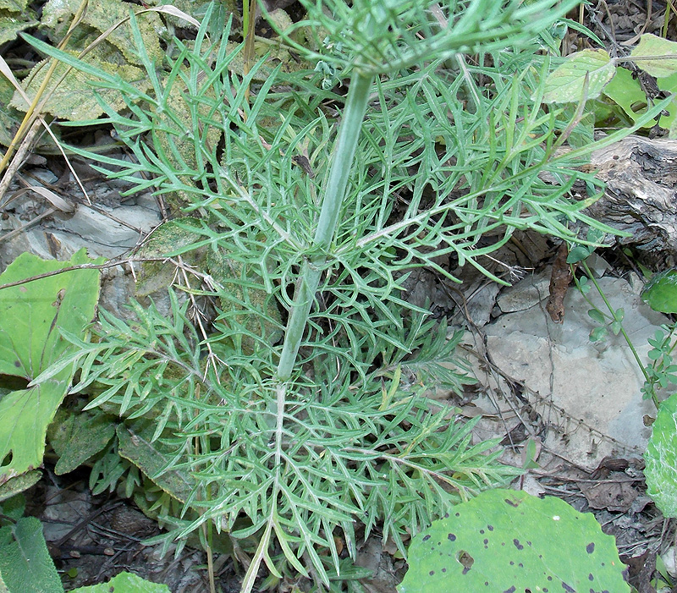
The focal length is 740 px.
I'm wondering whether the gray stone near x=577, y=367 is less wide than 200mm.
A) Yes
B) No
A)
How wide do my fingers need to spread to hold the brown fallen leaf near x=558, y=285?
1.2cm.
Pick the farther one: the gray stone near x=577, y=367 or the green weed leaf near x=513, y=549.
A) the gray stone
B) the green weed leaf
A)
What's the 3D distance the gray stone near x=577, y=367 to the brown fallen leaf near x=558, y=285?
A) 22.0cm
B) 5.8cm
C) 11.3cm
B)
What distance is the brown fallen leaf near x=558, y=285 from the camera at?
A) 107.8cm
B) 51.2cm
B)
